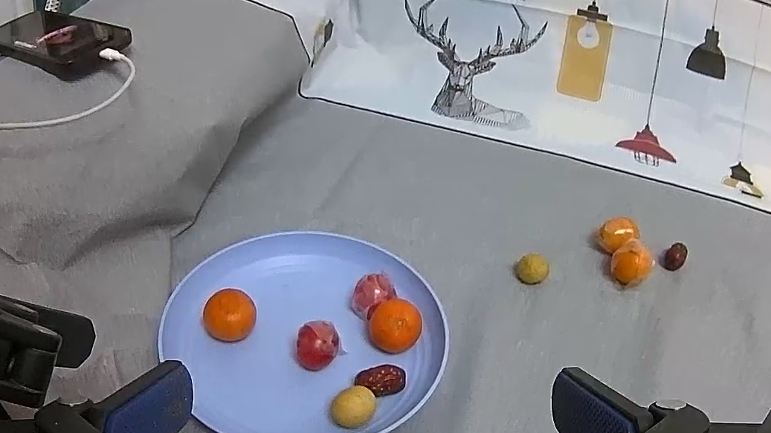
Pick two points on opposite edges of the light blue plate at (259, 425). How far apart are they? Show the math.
Real size ≈ 19.7 cm
Opposite edges: (157, 343), (449, 343)
Size in the image = 449 - 157 = 292 px
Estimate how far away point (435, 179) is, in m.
0.562
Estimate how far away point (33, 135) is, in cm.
33.2
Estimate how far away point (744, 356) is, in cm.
38.2
